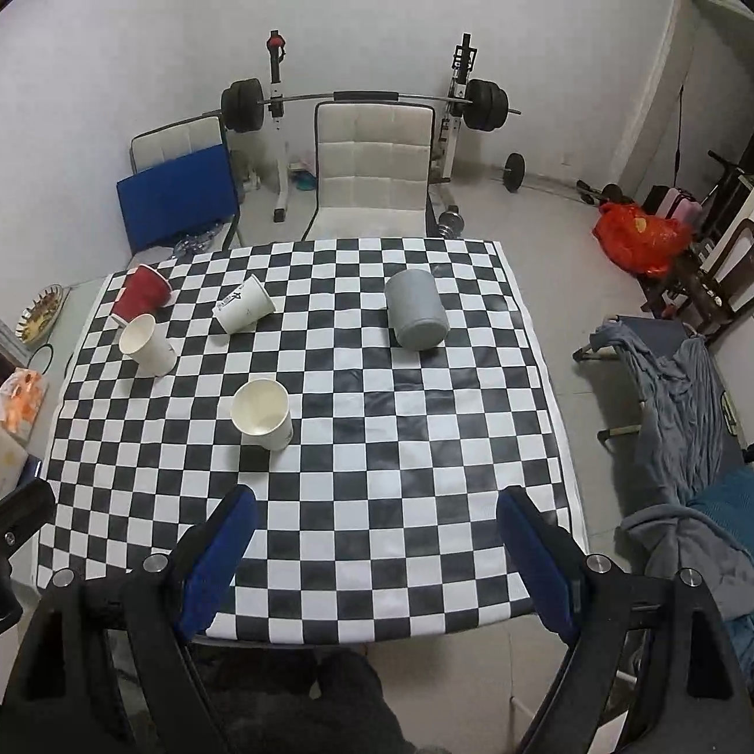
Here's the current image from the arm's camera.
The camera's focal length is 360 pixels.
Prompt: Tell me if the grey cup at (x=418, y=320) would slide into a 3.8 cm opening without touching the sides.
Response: No

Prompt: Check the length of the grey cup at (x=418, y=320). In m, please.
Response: 0.144 m

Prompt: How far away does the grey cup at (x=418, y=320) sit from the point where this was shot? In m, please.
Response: 0.561 m

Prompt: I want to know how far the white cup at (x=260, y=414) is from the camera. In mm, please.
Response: 518 mm

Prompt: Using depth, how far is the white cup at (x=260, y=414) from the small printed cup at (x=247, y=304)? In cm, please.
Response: 20.7 cm

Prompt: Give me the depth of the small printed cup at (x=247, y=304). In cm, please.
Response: 59.1 cm

